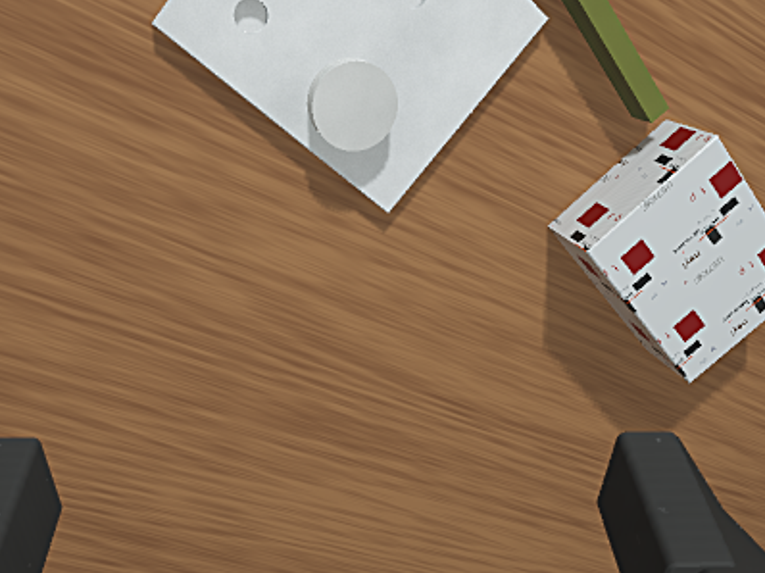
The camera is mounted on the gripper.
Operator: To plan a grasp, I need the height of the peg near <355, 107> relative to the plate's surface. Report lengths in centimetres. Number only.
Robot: 1.4
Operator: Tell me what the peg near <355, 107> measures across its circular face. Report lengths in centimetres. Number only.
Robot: 4.1
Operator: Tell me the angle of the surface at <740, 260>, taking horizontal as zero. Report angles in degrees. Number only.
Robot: 0
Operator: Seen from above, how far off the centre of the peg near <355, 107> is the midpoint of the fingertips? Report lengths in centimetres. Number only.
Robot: 6.8
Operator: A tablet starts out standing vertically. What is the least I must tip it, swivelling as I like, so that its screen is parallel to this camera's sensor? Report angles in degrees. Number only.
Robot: 64
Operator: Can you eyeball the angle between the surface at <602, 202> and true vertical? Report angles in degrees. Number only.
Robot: 0
